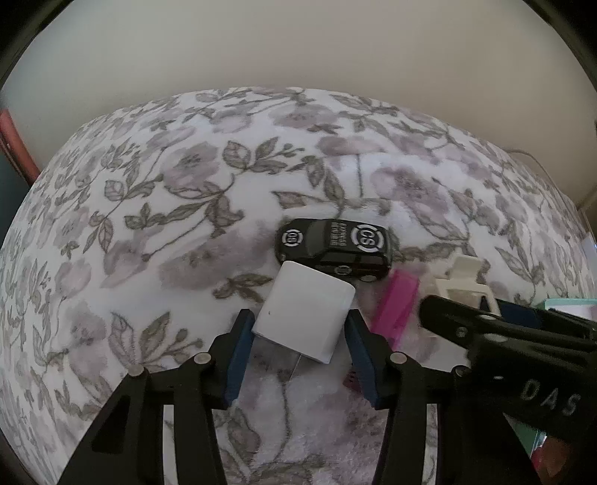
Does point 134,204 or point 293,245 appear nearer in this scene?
point 293,245

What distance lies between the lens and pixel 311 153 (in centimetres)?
19.6

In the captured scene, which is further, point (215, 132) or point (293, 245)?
point (215, 132)

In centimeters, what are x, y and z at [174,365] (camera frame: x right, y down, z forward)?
(-7.5, 6.6, 11.4)

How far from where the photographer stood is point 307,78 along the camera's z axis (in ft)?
0.893

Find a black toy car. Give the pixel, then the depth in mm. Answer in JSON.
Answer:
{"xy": [331, 244], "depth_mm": 123}

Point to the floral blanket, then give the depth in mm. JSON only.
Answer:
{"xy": [186, 208], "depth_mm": 167}

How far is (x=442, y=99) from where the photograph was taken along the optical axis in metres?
0.241

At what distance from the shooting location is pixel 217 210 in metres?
0.166

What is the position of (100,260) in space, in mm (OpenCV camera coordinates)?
(-173, 3, 145)

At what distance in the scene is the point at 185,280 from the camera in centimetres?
13.1

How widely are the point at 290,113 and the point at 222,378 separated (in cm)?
26.5

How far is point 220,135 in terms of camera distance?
21.3 centimetres

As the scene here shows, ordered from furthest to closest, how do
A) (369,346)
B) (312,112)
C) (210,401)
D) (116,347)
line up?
1. (312,112)
2. (116,347)
3. (369,346)
4. (210,401)

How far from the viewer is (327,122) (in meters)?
0.223

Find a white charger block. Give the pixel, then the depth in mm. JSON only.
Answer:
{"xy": [306, 313], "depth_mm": 107}

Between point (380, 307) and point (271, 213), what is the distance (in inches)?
3.91

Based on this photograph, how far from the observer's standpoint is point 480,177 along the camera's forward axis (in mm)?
195

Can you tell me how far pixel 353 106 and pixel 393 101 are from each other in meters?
0.094

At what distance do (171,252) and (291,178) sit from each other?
0.358 ft
